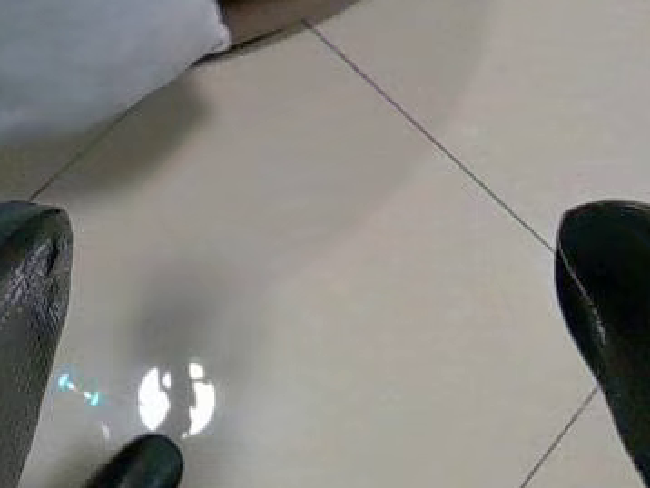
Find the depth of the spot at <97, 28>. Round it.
Around 36 cm.
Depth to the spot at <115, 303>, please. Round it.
Around 73 cm.
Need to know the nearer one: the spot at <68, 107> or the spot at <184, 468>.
The spot at <68, 107>.
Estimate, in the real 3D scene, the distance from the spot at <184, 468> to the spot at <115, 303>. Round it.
Around 17 cm.
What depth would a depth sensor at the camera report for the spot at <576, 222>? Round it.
Around 10 cm.
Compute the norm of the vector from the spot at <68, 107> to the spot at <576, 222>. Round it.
Around 36 cm.
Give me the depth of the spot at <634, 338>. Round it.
Around 9 cm.
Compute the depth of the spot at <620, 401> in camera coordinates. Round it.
Around 10 cm.
